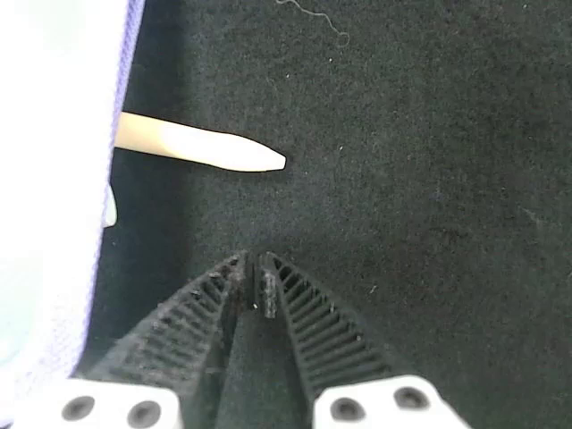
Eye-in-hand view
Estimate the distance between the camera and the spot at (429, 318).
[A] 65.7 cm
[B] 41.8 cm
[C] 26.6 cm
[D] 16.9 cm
[D]

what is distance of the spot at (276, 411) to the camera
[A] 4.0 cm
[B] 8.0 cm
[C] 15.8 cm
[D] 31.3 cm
[C]

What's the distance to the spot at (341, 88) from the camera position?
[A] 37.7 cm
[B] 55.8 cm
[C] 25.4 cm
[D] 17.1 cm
[D]

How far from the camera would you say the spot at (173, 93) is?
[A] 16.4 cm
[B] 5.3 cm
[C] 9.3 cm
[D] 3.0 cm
[A]

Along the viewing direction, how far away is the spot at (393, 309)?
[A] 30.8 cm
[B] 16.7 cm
[B]

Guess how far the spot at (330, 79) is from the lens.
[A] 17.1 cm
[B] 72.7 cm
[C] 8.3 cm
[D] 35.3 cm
[A]

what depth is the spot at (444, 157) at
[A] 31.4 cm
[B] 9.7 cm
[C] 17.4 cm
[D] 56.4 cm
[C]

